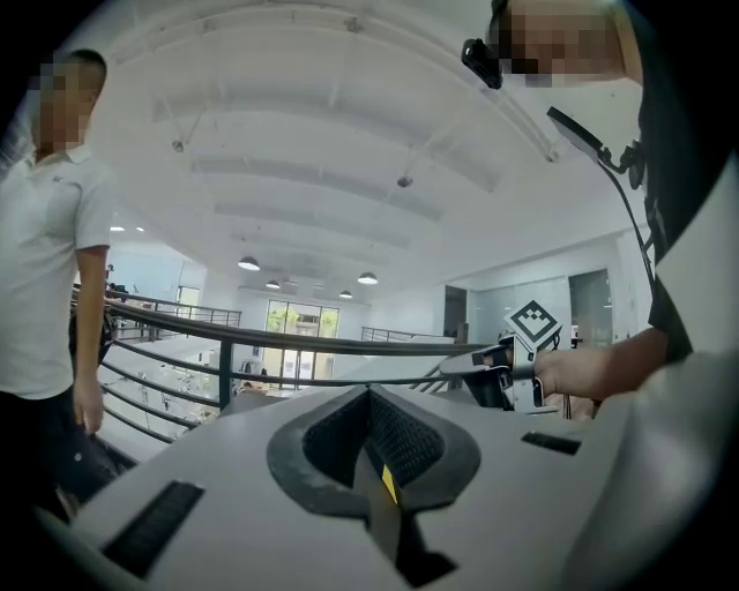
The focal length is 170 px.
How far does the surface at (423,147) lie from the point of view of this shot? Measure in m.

2.223 meters, roughly.

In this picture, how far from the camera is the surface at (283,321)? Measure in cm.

I'd say 750.8 centimeters.

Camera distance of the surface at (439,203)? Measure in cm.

It's roughly 372.5 centimeters from the lens.

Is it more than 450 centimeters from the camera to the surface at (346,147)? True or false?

false

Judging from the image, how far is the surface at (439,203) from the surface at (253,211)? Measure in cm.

Somewhere around 504.9 centimeters.

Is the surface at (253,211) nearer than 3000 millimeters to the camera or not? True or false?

false

